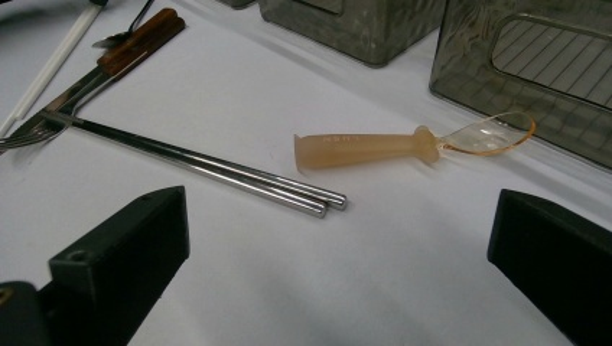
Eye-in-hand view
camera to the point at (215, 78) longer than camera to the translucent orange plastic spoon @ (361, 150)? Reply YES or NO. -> YES
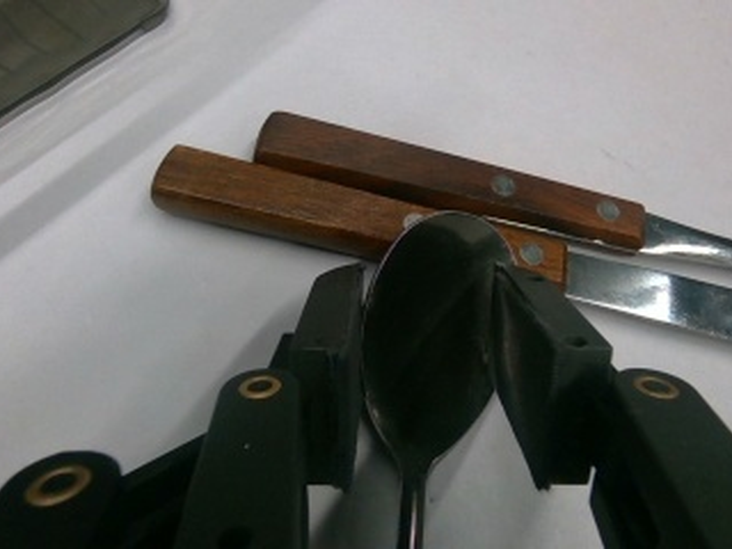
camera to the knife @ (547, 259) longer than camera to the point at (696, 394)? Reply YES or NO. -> YES
